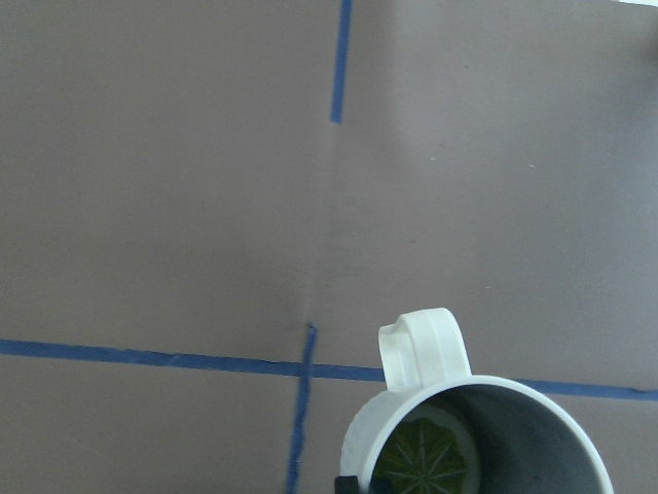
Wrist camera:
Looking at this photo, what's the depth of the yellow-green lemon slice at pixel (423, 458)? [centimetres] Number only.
23.3
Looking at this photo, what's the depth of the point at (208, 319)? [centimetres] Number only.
35.3
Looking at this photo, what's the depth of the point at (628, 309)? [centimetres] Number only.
42.7
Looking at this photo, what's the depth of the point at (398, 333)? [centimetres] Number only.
21.5
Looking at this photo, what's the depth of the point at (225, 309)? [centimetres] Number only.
35.7
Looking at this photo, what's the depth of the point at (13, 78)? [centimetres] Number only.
36.1
